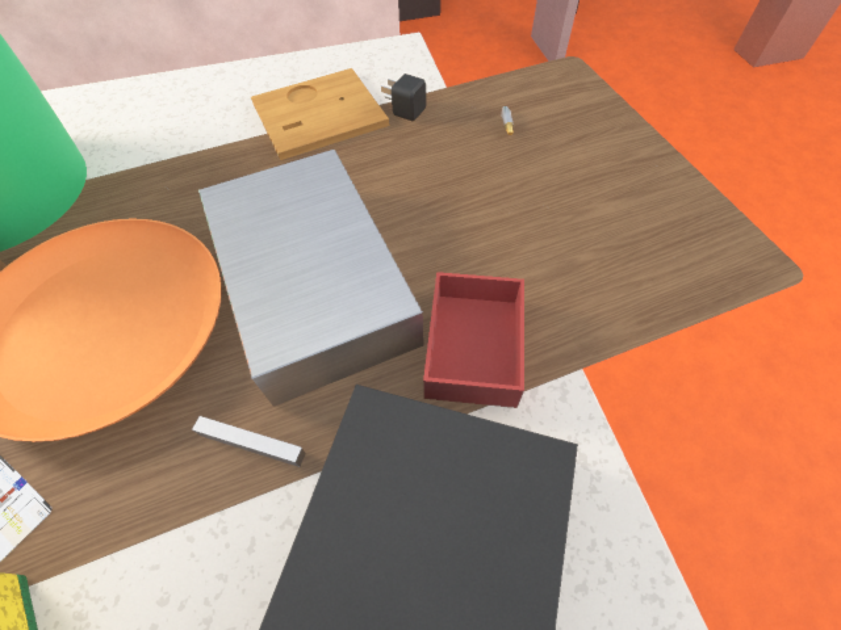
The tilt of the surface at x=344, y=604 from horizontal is 0°.
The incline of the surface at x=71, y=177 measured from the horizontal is 85°.
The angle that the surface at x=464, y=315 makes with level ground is 0°.
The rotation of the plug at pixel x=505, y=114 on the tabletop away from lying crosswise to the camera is 87°.
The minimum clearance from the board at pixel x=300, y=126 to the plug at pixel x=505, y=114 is 11.1 centimetres.
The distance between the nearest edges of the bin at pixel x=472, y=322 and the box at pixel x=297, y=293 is 0.5 centimetres.
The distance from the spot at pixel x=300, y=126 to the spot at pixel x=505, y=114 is 19.8 centimetres.
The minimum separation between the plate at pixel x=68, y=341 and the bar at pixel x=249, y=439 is 2.8 centimetres.
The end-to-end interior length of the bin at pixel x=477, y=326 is 7.9 centimetres.
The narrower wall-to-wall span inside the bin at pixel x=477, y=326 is 5.6 centimetres.
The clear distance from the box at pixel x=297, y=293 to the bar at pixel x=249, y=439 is 2.2 centimetres.
